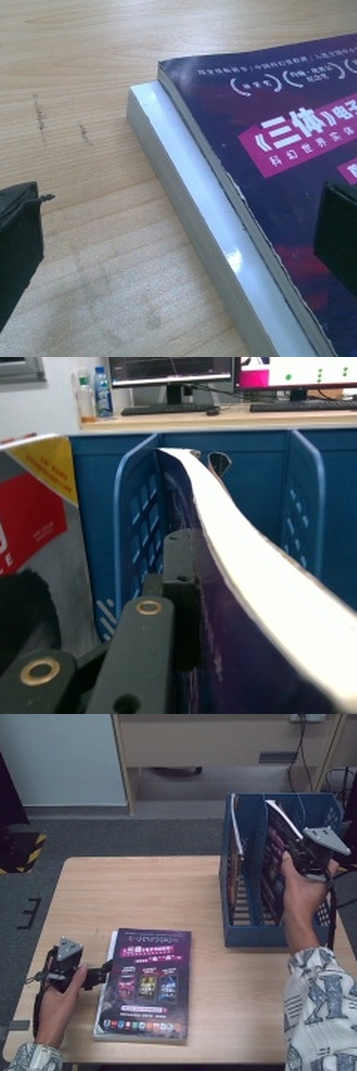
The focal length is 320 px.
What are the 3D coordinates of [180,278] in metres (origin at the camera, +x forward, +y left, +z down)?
(0.137, -0.001, 0.042)

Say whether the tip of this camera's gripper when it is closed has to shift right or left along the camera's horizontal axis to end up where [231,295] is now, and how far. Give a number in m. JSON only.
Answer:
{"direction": "right", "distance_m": 0.023}

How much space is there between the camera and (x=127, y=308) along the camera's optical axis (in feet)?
0.412

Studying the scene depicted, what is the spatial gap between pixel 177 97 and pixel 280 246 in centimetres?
8.4

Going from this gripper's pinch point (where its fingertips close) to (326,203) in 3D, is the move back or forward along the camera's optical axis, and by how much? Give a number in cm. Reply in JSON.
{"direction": "back", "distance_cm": 2.1}

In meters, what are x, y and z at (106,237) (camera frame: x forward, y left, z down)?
(0.141, 0.032, 0.026)

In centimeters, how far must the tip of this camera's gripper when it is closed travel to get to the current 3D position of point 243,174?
3.9

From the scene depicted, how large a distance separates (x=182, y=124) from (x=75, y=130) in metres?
0.061

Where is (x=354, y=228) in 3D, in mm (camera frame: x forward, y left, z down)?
(83, -42, 12)

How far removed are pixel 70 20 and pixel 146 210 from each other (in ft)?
0.551

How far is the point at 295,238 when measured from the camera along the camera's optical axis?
12.5 cm

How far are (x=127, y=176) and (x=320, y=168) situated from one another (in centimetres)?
8.9

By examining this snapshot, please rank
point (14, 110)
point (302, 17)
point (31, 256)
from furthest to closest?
point (302, 17) → point (14, 110) → point (31, 256)

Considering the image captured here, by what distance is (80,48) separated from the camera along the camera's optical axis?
0.215 m

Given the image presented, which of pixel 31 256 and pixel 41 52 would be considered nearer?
pixel 31 256

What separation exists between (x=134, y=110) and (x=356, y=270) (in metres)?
0.125

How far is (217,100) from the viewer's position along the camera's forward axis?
162 mm

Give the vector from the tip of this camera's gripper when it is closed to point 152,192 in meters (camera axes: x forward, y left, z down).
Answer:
(0.045, 0.010, -0.001)

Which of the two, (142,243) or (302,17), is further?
(302,17)

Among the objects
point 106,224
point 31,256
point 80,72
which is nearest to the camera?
point 31,256

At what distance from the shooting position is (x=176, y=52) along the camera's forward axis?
0.747ft

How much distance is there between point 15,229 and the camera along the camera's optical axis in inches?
2.91

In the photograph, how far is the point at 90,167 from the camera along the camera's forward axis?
0.527ft

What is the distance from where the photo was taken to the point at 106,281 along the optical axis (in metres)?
0.130

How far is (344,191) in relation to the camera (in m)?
0.087

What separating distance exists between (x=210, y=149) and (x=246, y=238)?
41mm

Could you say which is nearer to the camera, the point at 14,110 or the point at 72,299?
the point at 72,299
